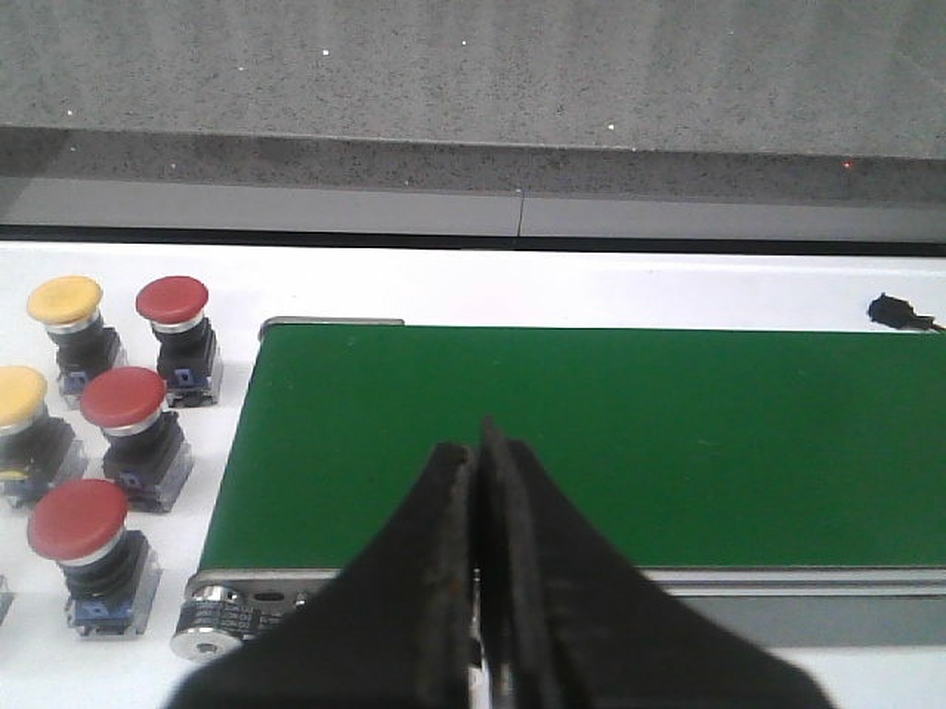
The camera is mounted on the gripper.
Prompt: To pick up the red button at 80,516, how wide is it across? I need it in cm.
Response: 3.7 cm

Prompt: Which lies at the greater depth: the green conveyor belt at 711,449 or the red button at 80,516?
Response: the green conveyor belt

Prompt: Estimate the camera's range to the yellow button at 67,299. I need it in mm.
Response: 407 mm

